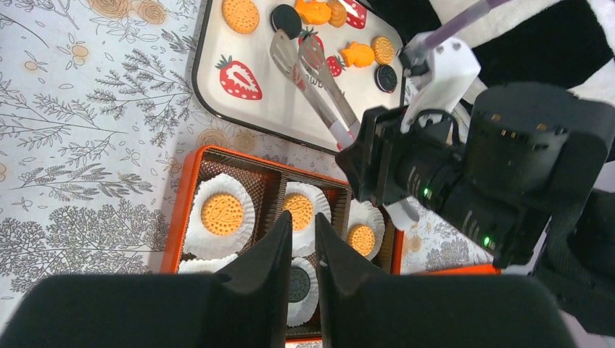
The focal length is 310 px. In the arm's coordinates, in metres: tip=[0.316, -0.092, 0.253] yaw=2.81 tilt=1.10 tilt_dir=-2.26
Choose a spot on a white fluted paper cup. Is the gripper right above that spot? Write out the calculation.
White fluted paper cup: at (210, 246)
Where the gripper would land: (184, 213)
Error right in the image ≈ 0.029 m
Error up in the image ≈ -0.037 m
Image right, in the arm's axes = (cos(yaw), sin(yaw)) = (cos(2.81), sin(2.81)) = (-0.946, 0.326)
Image up, in the arm's axes = (-sin(yaw), cos(yaw)) = (-0.326, -0.946)
Move = error right · image right + error up · image up = 0.029 · (-0.946, 0.326) + (-0.037) · (-0.326, -0.946) = (-0.015, 0.044) m
Target = tip + move = (0.316, -0.092) + (-0.015, 0.044) = (0.301, -0.048) m
Length of the move = √((-0.015)² + 0.044²) = 0.046 m
Lined up (within 0.02 m)? 0.046 ≥ 0.02, so no
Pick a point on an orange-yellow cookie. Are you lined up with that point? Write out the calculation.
Orange-yellow cookie: at (223, 209)
Where the gripper would land: (184, 213)
Error right in the image ≈ 0.039 m
Error up in the image ≈ 0.005 m
Image right, in the arm's axes = (cos(yaw), sin(yaw)) = (cos(2.81), sin(2.81)) = (-0.946, 0.326)
Image up, in the arm's axes = (-sin(yaw), cos(yaw)) = (-0.326, -0.946)
Move = error right · image right + error up · image up = 0.039 · (-0.946, 0.326) + 0.005 · (-0.326, -0.946) = (-0.039, 0.008) m
Target = tip + move = (0.316, -0.092) + (-0.039, 0.008) = (0.277, -0.084) m
Length of the move = √((-0.039)² + 0.008²) = 0.040 m
Lined up (within 0.02 m)? 0.040 ≥ 0.02, so no
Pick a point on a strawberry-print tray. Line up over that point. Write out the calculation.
Strawberry-print tray: at (246, 93)
Where the gripper would land: (184, 213)
Error right in the image ≈ 0.067 m
Error up in the image ≈ 0.153 m
Image right, in the arm's axes = (cos(yaw), sin(yaw)) = (cos(2.81), sin(2.81)) = (-0.946, 0.326)
Image up, in the arm's axes = (-sin(yaw), cos(yaw)) = (-0.326, -0.946)
Move = error right · image right + error up · image up = 0.067 · (-0.946, 0.326) + 0.153 · (-0.326, -0.946) = (-0.113, -0.123) m
Target = tip + move = (0.316, -0.092) + (-0.113, -0.123) = (0.203, -0.215) m
Length of the move = √((-0.113)² + (-0.123)²) = 0.167 m
Already lined up (within 0.02 m)? 0.167 ≥ 0.02, so no
